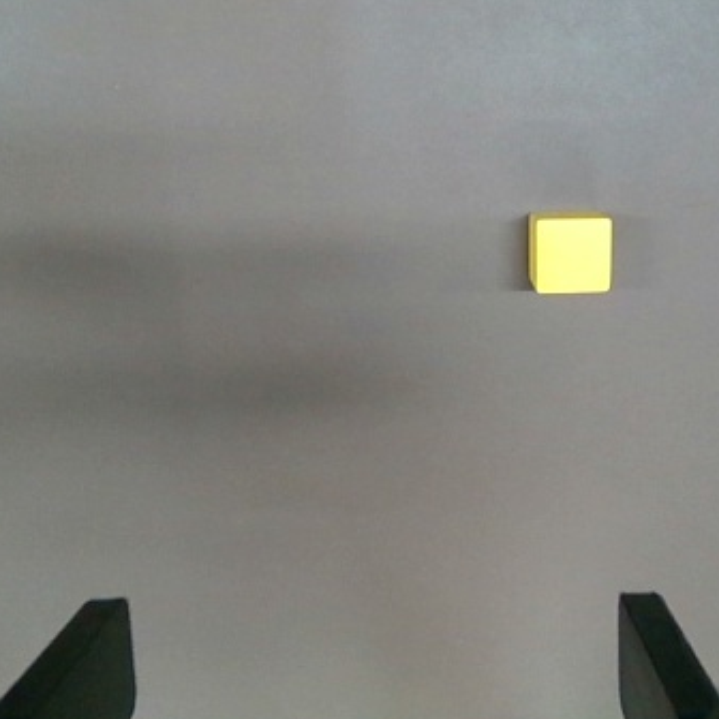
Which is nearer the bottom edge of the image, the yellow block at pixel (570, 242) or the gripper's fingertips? the gripper's fingertips
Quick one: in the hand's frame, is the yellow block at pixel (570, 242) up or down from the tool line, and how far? 5.9 cm up
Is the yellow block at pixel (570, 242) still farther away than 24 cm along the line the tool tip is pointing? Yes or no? yes
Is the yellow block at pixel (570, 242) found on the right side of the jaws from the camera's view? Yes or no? yes
